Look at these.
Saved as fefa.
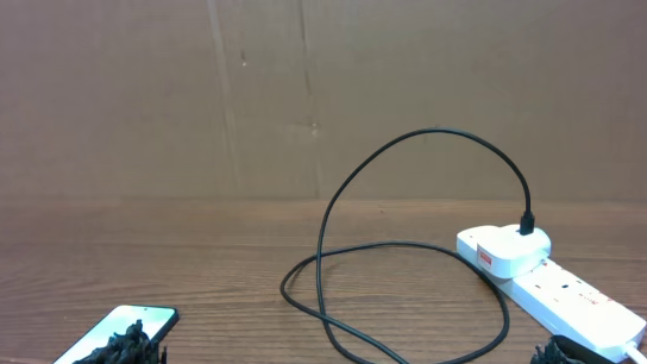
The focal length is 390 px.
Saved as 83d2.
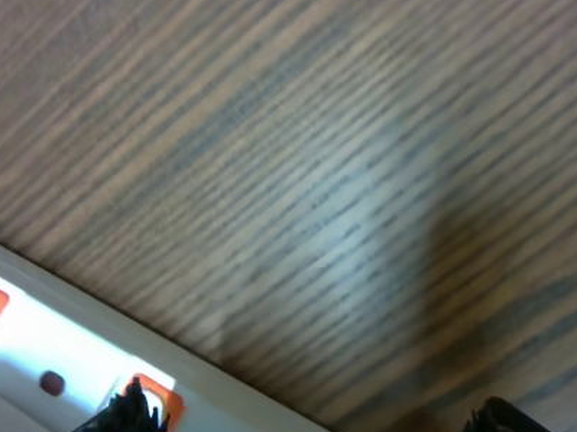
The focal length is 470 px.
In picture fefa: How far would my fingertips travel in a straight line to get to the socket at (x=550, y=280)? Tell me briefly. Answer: 325 mm.
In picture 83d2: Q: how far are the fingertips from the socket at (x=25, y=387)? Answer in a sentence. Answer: Distance is 73 mm.
